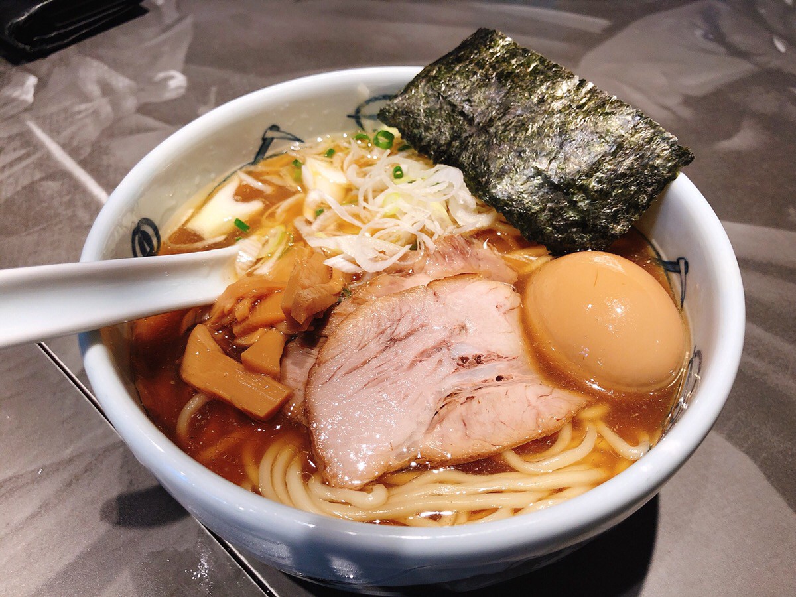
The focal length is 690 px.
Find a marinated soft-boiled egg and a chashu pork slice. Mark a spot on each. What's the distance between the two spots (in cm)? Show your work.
Marinated soft-boiled egg: at (606, 322), depth ≈ 22.1 cm
Chashu pork slice: at (429, 382), depth ≈ 22.2 cm
Offset across the image ≈ 6.0 cm
Depth offset = 22.2 − 22.1 = 0.1 cm
Total distance = √(offset across the image² + depth offset²) = √(6.0² + 0.1²) = 6.0 cm
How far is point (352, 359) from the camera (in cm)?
22.5
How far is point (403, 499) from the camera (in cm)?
19.8
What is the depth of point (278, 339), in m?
0.227
